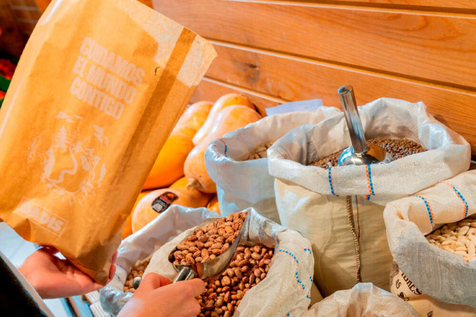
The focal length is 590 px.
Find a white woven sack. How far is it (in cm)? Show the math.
Pixel: (366, 195)
Opposite edges: (309, 238), (429, 115)
Size in the image = sqrt((429 - 309)^2 + (238 - 115)^2) = 172 px
Physical size ≈ 25.8 cm
Depth = focal length * physical size / size in the image = 590 * 25.8 / 172 = 88.5 cm
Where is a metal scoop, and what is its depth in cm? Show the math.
Pixel: (210, 264)
Opposite edges: (172, 282), (248, 220)
Size in the image = sqrt((248 - 172)^2 + (282 - 220)^2) = 98 px
Physical size ≈ 14.4 cm
Depth = focal length * physical size / size in the image = 590 * 14.4 / 98 = 86.7 cm
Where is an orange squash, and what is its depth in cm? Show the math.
Pixel: (216, 132)
Opposite edges: (187, 188), (242, 105)
Size in the image = sqrt((242 - 187)^2 + (188 - 105)^2) = 100 px
Physical size ≈ 21.5 cm
Depth = focal length * physical size / size in the image = 590 * 21.5 / 100 = 126.8 cm
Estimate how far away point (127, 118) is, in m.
0.76
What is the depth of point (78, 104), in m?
0.76
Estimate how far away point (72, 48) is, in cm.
74.9
